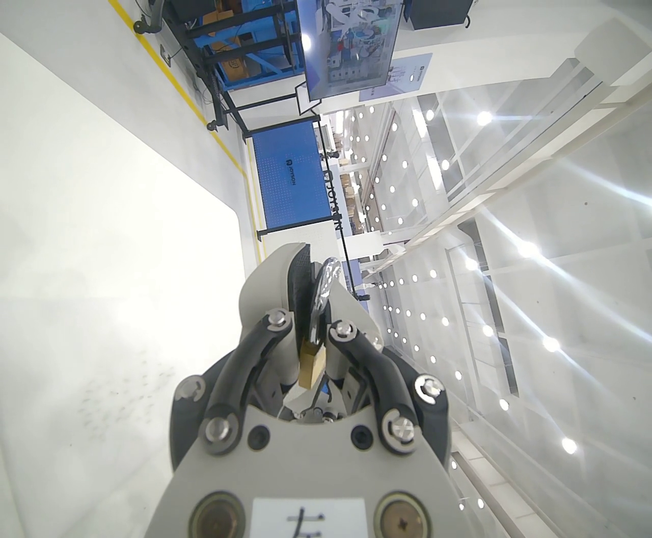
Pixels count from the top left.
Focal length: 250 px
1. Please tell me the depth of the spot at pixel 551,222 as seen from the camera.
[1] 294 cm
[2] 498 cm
2
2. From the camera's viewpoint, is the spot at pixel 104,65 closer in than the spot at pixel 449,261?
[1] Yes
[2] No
1
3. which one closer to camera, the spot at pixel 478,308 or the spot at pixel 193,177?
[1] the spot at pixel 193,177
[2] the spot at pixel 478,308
1
